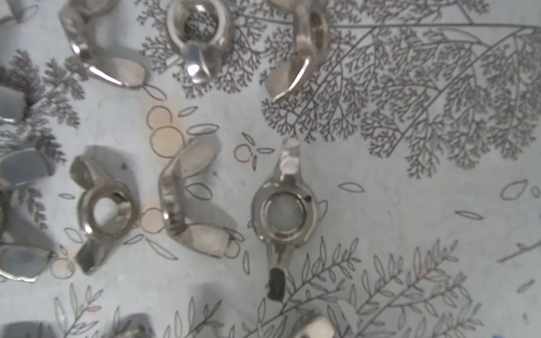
What is the distance between point (102, 120) and point (355, 104), measured point to point?
1. 0.690 metres
2. 0.164 metres
3. 0.337 metres
4. 0.080 metres
4. 0.080 metres
Point (30, 147) — depth?
1. 0.390 metres
2. 0.735 metres
3. 0.207 metres
4. 0.110 metres
4. 0.110 metres
How much distance separates the camera from point (355, 104)?
1. 0.059 metres
2. 0.166 metres
3. 0.099 metres
3. 0.099 metres
How far off is point (263, 326) from whoever took this picture?
1. 0.046 metres
2. 0.101 metres
2. 0.101 metres
Guess how far point (102, 120) is from the lens.
1. 0.055 metres
2. 0.107 metres
3. 0.077 metres
2. 0.107 metres
Based on this photo, what's the distance between point (247, 64) and point (395, 149)?
1. 0.025 metres
2. 0.052 metres
3. 0.108 metres
2. 0.052 metres
